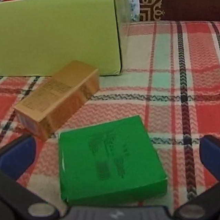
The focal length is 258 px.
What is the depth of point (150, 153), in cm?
16.0
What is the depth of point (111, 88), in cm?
25.1
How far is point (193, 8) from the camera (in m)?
0.37
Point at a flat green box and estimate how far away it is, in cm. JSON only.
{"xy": [112, 164], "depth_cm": 15.5}
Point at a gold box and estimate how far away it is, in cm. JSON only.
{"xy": [61, 99], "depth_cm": 20.8}
